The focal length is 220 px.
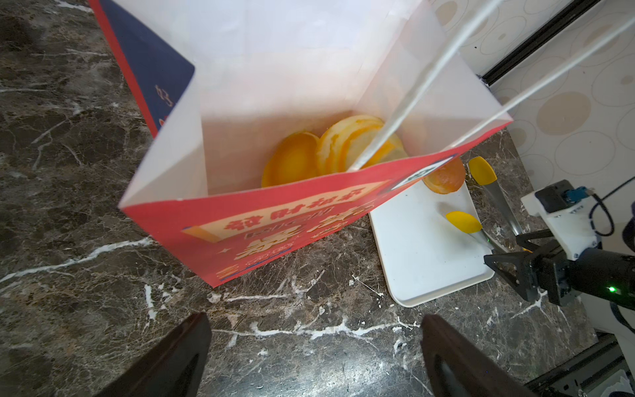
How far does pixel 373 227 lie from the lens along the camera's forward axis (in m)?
0.40

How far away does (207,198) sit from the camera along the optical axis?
66 mm

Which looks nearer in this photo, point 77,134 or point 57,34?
point 77,134

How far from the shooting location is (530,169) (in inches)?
26.38

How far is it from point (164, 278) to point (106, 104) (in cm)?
24.9

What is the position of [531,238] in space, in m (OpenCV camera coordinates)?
(0.373, 0.066, 0.381)

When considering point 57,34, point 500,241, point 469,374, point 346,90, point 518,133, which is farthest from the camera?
point 518,133

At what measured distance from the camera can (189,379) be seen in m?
0.08

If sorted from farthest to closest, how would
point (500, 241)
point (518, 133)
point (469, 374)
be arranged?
point (518, 133), point (500, 241), point (469, 374)

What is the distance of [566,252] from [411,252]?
195 millimetres

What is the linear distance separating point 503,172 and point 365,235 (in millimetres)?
470

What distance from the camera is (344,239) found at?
37.6cm

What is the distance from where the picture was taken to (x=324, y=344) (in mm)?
317

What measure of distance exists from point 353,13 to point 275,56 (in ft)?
0.19

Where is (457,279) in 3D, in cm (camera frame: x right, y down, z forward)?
(27.6, 14.7, 42.8)

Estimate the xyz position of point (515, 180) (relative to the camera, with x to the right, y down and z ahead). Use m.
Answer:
(0.539, -0.045, 0.595)

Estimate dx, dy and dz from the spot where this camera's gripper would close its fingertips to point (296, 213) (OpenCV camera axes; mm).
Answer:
(-10, -42, 23)

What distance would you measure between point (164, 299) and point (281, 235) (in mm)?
211

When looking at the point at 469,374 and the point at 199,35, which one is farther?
the point at 199,35

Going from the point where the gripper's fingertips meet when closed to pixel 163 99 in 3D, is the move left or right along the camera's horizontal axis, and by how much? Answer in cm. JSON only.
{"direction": "left", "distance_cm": 7.7}

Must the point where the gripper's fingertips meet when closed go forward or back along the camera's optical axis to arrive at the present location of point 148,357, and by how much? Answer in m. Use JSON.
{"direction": "back", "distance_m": 0.027}

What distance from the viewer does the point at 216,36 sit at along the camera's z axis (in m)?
0.12

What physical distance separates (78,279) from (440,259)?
1.775 feet

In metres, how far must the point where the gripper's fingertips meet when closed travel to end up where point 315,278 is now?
0.25

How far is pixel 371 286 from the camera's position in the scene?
36.7cm

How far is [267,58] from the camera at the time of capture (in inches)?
5.97
